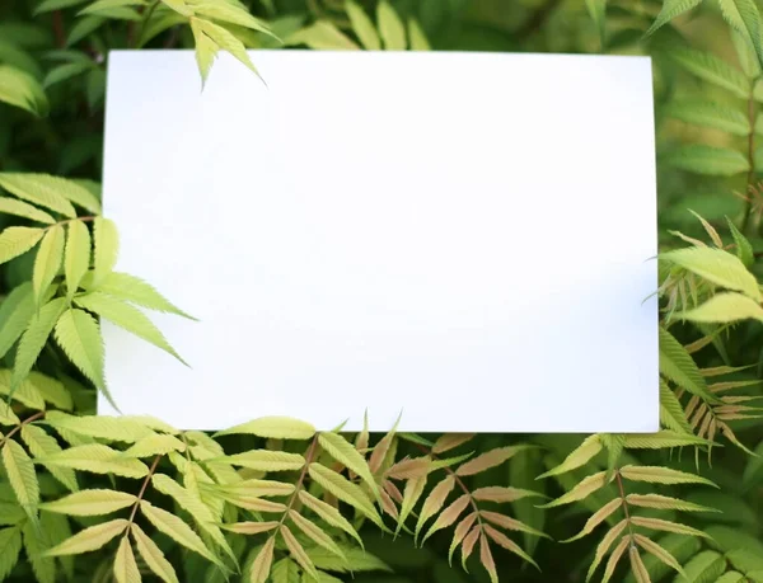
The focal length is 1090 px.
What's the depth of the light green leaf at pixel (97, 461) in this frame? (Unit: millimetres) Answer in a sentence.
The distance from the camera to the light green leaf at pixel (97, 461) is 568 mm.
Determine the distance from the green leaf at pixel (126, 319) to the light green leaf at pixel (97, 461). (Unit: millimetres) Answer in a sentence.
In the real scene, the green leaf at pixel (126, 319) and the light green leaf at pixel (97, 461) are separated by 75 mm, point to point.
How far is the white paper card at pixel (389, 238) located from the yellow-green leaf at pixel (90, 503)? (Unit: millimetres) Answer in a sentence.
The distance from the white paper card at pixel (389, 238) to the yellow-green leaf at pixel (90, 503) is 218 mm.
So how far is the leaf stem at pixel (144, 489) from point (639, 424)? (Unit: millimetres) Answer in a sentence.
The leaf stem at pixel (144, 489) and point (639, 424) sit about 275 mm from each other.
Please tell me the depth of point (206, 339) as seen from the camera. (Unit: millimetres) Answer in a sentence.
Point (206, 339) sits 620 mm from the camera.
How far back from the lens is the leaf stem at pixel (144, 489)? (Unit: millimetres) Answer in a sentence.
Along the camera's viewing axis, the leaf stem at pixel (144, 489) is 582 mm out.
